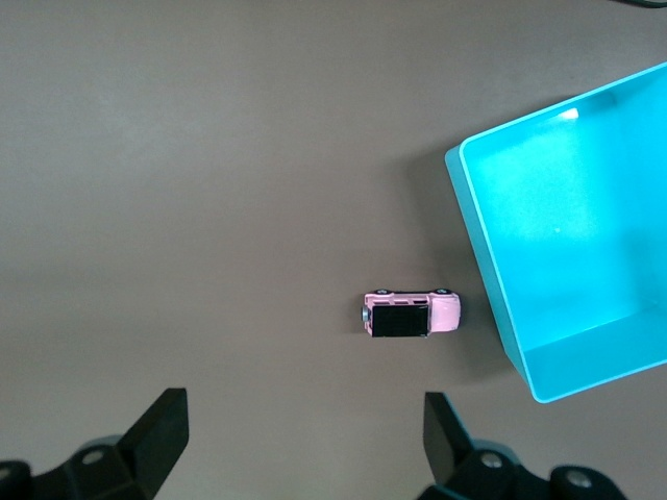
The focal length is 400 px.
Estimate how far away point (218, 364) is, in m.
0.56
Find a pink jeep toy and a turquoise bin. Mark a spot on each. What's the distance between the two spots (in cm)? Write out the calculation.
Pink jeep toy: pixel (411, 313), depth ≈ 50.4 cm
Turquoise bin: pixel (486, 263), depth ≈ 47.5 cm
Gap in the image plane ≈ 10.5 cm
Depth gap = 50.4 - 47.5 = 2.9 cm
Total distance = sqrt(gap in the image plane^2 + depth gap^2) = sqrt(10.5^2 + 2.9^2) = 10.9 cm
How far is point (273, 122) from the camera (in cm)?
50.1
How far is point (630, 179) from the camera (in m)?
0.51
